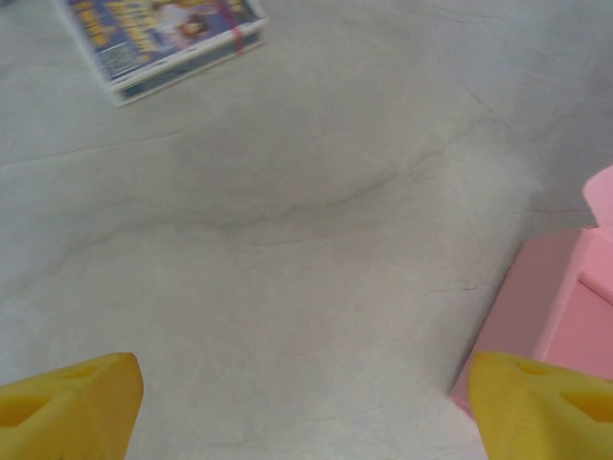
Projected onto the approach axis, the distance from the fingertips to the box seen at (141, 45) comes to 13.5 centimeters.
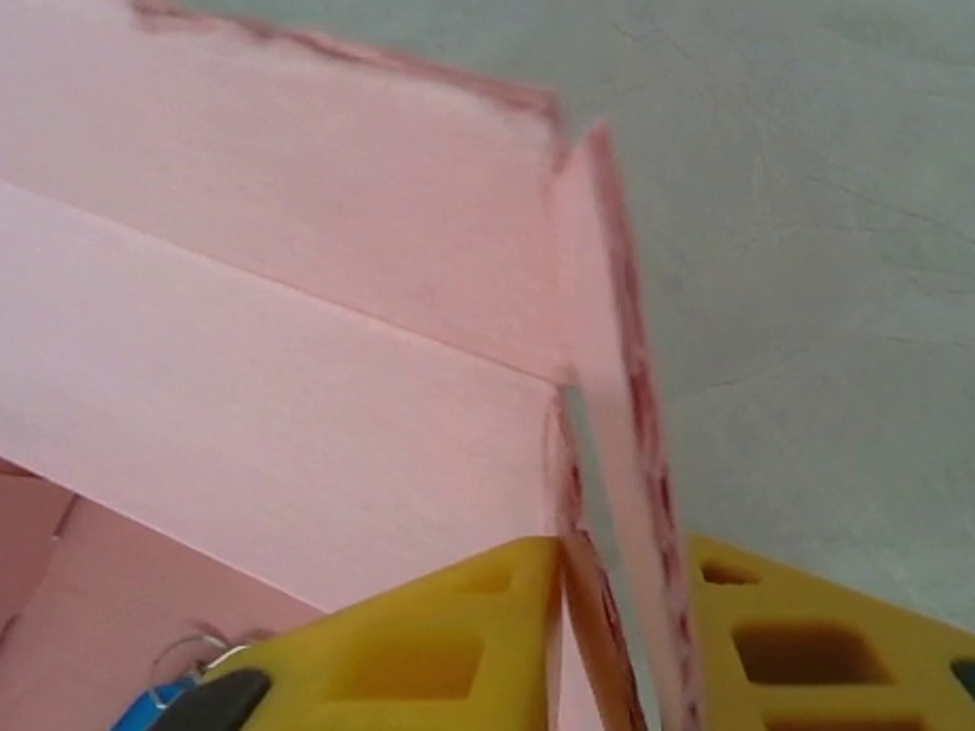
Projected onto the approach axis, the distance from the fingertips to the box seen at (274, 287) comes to 2.2 centimeters.
